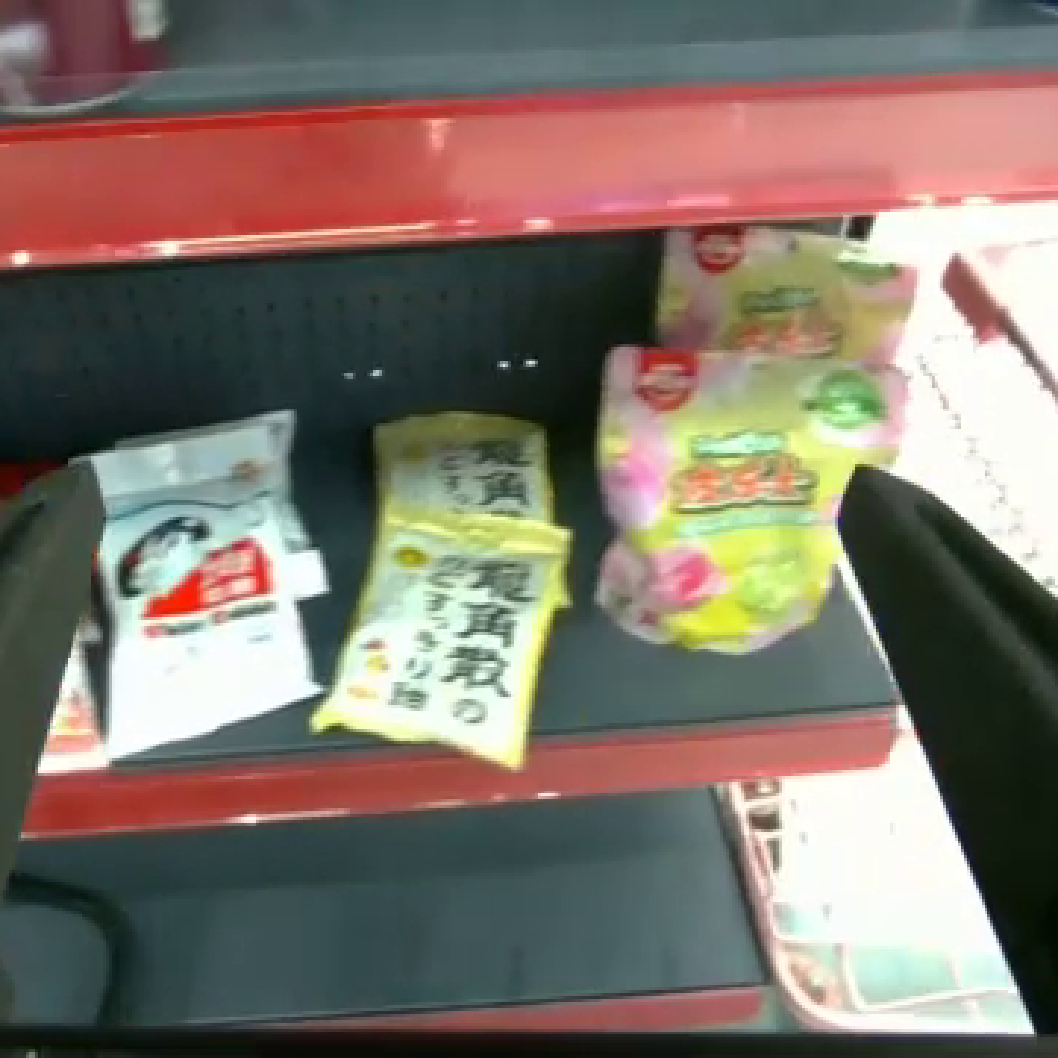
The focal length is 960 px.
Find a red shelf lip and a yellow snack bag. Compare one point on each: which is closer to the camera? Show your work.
Red shelf lip: pixel (145, 189), depth ≈ 28.5 cm
Yellow snack bag: pixel (465, 586), depth ≈ 65.0 cm
Comparison: 28.5 < 65.0
Closer: red shelf lip
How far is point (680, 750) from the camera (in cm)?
61.7
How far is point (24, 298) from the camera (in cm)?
67.8
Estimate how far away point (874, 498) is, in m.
0.12
